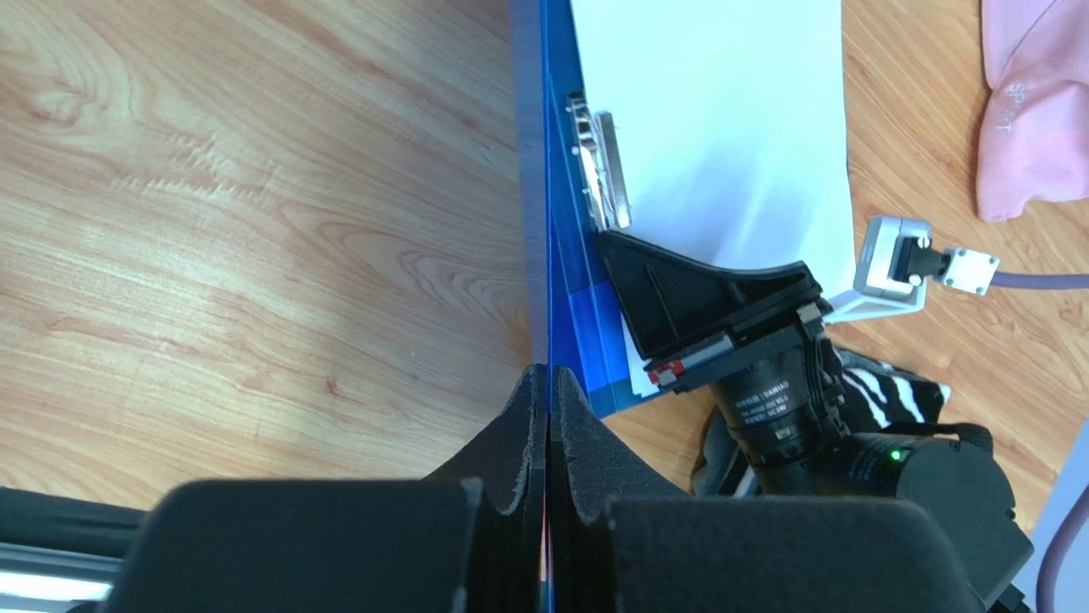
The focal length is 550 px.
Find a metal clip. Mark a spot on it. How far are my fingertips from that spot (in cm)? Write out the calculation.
Where the fingertips would meet: pixel (549, 382), depth ≈ 14.9 cm
Metal clip: pixel (595, 150), depth ≈ 33.1 cm
Ahead = object depth - fingertip depth = 33.1 - 14.9 = 18.2 cm
Right of the fingertips ≈ 2.7 cm
Down from the fingertips ≈ -11.6 cm
Straight-line distance = √(ahead² + right² + down²) = √(18.2² + 2.7² + (-11.6)²) = 21.8 cm
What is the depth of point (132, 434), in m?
0.264
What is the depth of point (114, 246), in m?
0.247
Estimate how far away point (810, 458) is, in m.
0.288
